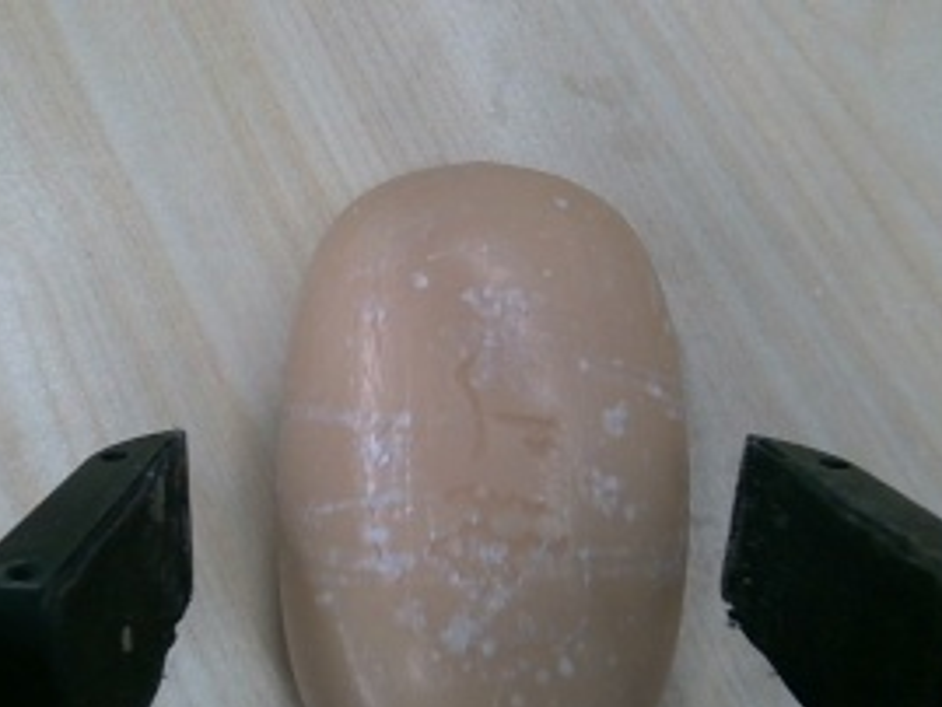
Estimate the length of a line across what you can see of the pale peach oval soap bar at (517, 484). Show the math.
True size ≈ 5.7 cm
Edges: (278, 484), (684, 484)
Size in the image = 684 - 278 = 406 px
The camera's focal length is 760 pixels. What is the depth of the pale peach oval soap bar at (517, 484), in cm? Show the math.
Distance from the camera = focal length × true size / size in the image = 760 × 5.7 / 406 = 10.7 cm
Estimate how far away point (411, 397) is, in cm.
10.2
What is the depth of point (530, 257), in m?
0.10
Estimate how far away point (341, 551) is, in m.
0.10
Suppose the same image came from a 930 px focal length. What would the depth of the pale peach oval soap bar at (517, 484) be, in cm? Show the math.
Distance from the camera = focal length × true size / size in the image = 930 × 5.7 / 406 = 13.1 cm
